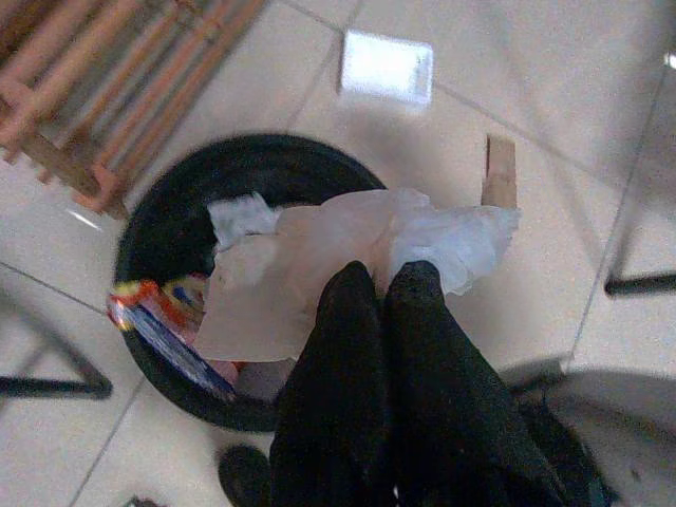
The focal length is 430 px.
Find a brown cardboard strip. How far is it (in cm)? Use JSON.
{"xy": [499, 170], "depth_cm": 73.4}
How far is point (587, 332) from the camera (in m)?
0.70
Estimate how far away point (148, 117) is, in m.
0.58
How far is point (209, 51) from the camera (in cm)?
61.9
